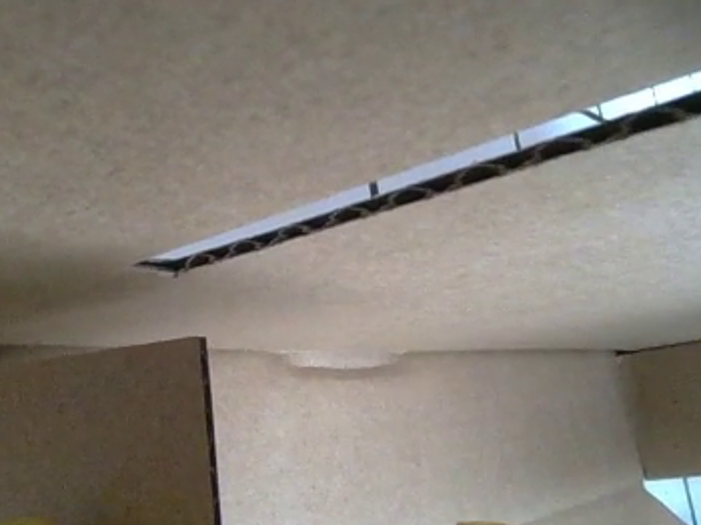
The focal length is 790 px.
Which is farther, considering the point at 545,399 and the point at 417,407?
the point at 545,399

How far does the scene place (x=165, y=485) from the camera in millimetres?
88

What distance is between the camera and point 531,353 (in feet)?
0.872

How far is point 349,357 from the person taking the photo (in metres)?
0.186

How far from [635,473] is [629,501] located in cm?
1.6

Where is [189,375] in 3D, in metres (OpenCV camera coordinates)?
(-0.018, 0.013, 0.089)

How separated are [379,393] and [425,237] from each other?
9.6cm

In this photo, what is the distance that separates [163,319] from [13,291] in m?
0.034

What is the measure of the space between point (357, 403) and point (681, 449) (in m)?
0.188

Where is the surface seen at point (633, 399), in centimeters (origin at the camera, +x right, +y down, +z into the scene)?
(11.1, 5.5, 33.1)

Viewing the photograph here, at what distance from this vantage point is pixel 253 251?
9.7 centimetres

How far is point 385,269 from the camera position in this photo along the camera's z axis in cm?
11.9

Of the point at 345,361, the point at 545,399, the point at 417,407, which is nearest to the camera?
the point at 345,361

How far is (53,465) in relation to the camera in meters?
0.096

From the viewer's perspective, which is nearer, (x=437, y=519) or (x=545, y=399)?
(x=437, y=519)

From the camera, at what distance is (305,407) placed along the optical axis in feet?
0.562

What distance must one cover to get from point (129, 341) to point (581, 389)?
196mm

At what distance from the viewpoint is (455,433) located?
21.8 cm

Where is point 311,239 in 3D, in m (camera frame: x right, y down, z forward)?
(-0.005, -0.003, 0.096)

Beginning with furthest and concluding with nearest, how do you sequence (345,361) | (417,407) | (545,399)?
1. (545,399)
2. (417,407)
3. (345,361)

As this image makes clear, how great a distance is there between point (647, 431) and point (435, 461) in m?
0.154

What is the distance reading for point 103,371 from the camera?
95mm
